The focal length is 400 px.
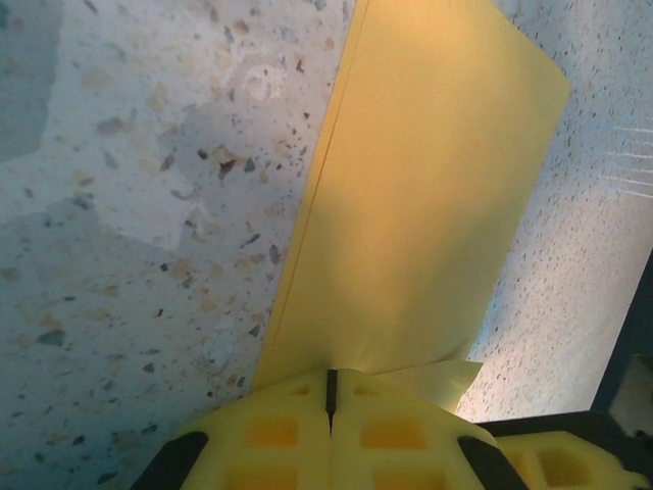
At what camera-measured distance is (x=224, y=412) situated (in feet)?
0.226

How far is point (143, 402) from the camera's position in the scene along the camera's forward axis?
0.062 meters

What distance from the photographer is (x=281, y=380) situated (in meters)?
0.083

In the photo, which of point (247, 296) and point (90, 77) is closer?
point (90, 77)

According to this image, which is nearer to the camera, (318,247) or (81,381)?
(81,381)

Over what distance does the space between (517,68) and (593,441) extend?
101 mm

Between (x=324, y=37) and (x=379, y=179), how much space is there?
0.100 ft

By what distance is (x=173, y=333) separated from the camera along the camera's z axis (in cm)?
6.3

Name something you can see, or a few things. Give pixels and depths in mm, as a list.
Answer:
- paper (429, 203): 102 mm

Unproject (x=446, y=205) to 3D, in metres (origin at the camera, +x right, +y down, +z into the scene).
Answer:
(0.033, -0.011, 0.109)

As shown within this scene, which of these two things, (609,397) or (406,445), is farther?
(609,397)

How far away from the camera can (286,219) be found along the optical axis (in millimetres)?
72

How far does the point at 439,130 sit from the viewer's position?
9.6cm

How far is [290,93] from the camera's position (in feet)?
0.211

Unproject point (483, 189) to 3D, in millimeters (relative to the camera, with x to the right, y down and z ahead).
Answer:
(48, -17, 121)

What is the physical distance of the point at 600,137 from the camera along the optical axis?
0.198 m

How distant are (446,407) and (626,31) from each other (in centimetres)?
18.3

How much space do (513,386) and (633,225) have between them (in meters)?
0.236
